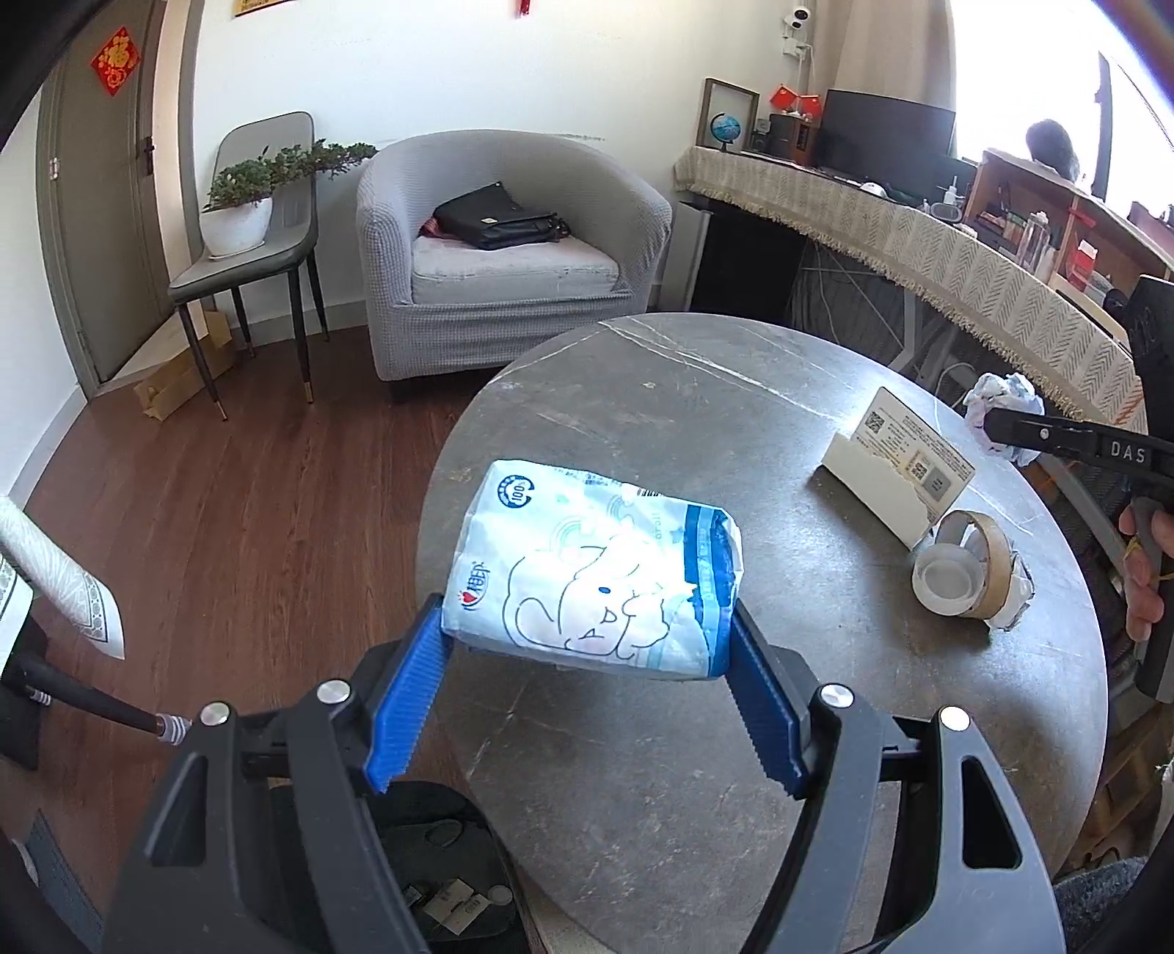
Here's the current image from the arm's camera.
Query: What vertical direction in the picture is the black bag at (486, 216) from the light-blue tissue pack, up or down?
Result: up
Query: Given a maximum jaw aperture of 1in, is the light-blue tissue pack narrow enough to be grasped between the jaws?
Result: nope
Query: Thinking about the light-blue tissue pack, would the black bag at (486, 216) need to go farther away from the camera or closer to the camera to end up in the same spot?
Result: closer
